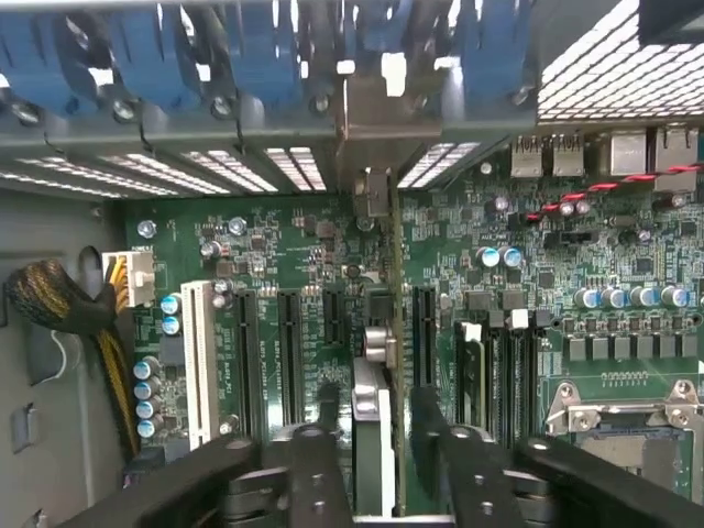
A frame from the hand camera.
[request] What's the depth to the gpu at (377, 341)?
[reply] Estimated at 14.6 centimeters.
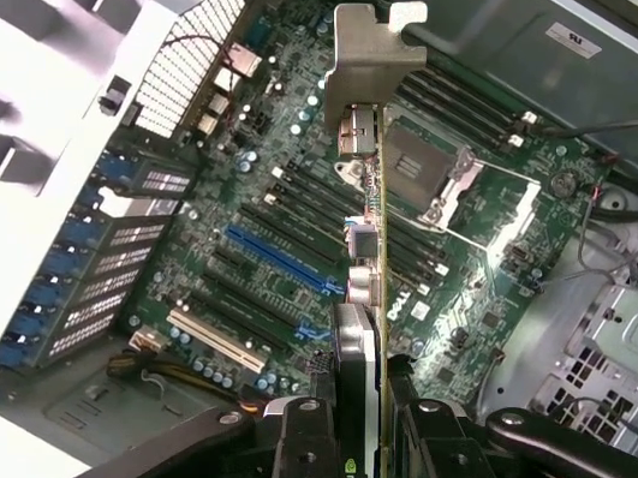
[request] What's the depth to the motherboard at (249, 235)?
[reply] Estimated at 37.9 centimeters.
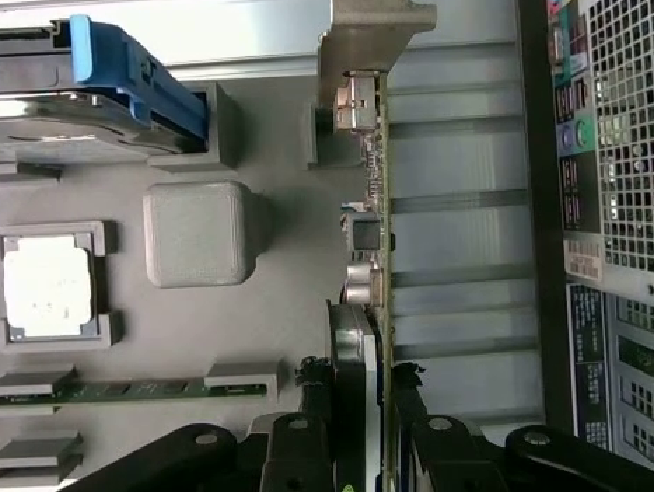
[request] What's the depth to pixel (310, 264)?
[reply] Estimated at 29.3 centimeters.
